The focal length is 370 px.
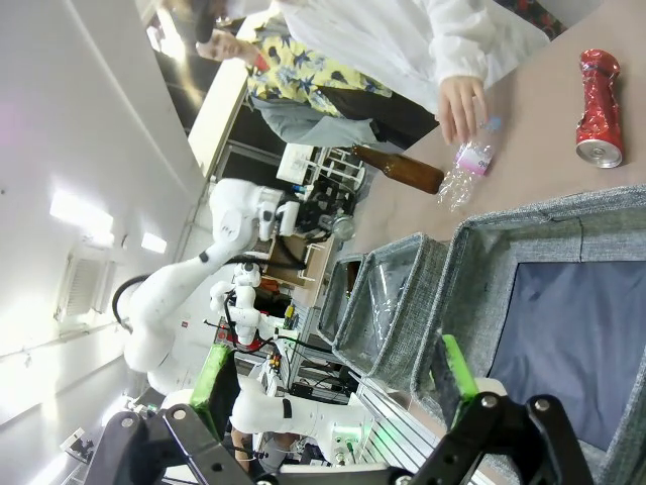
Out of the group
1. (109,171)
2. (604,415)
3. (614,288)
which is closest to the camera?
(604,415)

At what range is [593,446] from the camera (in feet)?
0.693

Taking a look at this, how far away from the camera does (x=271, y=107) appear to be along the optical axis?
1464 mm

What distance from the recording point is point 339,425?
946 mm

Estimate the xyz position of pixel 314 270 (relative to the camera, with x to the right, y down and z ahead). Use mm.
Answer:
(-56, 131, 2346)

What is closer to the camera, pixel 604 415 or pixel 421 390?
pixel 604 415

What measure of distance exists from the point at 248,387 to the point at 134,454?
93.1cm

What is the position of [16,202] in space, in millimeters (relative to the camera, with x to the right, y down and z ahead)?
(-1755, -270, 1557)

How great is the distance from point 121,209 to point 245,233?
271.5 cm

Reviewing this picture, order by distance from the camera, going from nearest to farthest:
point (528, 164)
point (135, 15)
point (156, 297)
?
point (528, 164), point (156, 297), point (135, 15)

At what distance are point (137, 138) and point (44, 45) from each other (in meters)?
1.617

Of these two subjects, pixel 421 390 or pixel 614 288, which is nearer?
pixel 614 288

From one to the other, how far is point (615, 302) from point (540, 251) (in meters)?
0.123

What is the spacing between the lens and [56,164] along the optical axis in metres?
1.856

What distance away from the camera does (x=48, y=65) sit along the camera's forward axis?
1432 mm

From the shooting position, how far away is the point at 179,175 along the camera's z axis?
169.46 inches

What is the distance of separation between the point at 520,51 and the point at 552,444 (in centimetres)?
77.0

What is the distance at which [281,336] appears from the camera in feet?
7.174

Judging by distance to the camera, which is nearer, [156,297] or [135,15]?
[156,297]

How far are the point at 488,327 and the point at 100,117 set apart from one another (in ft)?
9.085

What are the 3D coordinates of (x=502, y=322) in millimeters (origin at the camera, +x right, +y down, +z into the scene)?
(213, 87, 396)

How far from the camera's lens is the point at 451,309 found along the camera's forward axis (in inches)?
16.56

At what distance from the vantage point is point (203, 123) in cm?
480.2
